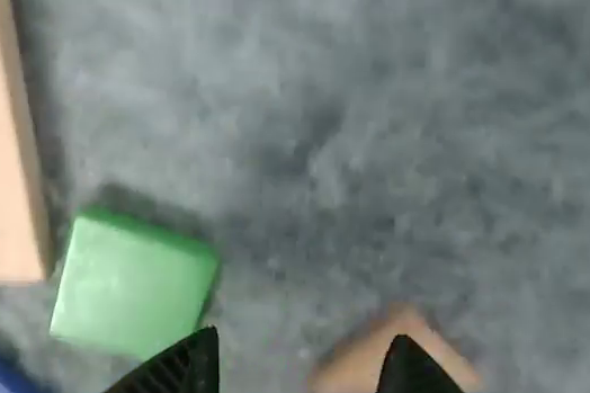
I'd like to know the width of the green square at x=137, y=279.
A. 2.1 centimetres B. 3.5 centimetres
B. 3.5 centimetres
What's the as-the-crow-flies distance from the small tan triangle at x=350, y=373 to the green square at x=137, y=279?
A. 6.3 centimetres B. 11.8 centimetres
A. 6.3 centimetres
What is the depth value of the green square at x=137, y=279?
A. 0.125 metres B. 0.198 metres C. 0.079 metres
A. 0.125 metres
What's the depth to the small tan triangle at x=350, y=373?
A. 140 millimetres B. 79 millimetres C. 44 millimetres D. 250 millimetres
A. 140 millimetres
